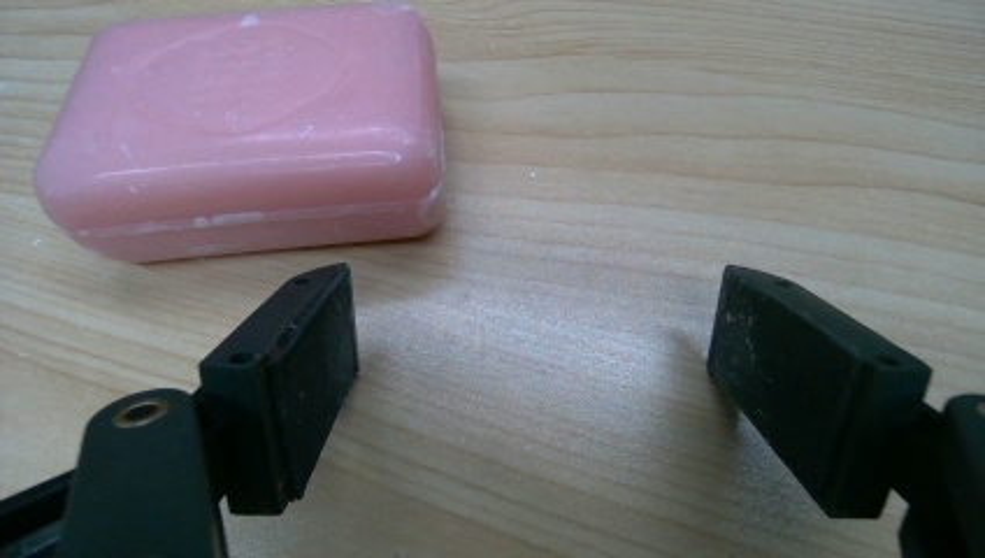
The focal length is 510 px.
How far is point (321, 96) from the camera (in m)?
0.100
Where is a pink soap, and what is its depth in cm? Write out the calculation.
Pixel: (242, 129)
Edges: (42, 150), (440, 114)
Size in the image = sqrt((440 - 42)^2 + (150 - 114)^2) = 400 px
Physical size: about 7.6 cm
Depth = focal length * physical size / size in the image = 510 * 7.6 / 400 = 9.7 cm
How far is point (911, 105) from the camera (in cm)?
14.0
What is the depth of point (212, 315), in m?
0.110
